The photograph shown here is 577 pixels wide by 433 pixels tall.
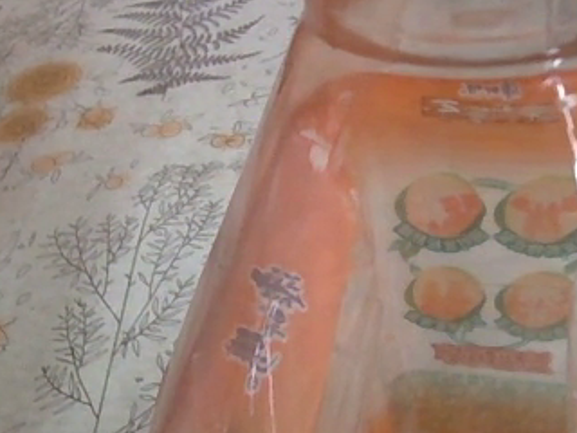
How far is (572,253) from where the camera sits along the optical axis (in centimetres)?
24.9

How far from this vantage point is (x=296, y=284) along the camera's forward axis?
0.260 metres

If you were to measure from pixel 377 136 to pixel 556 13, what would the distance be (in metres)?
0.135

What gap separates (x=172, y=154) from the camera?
1.140 ft

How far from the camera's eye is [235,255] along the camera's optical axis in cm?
27.6

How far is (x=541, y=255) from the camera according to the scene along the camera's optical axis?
0.250 metres

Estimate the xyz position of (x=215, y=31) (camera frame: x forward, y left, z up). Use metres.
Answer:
(0.429, 0.042, 0.110)

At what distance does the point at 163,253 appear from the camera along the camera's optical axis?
0.298 meters

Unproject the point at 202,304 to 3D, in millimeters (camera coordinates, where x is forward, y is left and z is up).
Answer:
(269, 31, -32)

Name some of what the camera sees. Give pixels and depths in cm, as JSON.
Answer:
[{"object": "bottle", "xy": [455, 323], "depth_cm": 23.7}]

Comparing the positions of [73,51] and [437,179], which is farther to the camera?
[73,51]

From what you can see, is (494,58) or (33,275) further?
(494,58)

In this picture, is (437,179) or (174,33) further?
(174,33)

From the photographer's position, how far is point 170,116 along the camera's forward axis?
37.1 centimetres

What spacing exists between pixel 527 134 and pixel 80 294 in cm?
19.3

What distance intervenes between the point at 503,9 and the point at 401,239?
0.159m

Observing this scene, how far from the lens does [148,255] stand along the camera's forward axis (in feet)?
0.979

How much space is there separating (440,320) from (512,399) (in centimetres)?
3.8
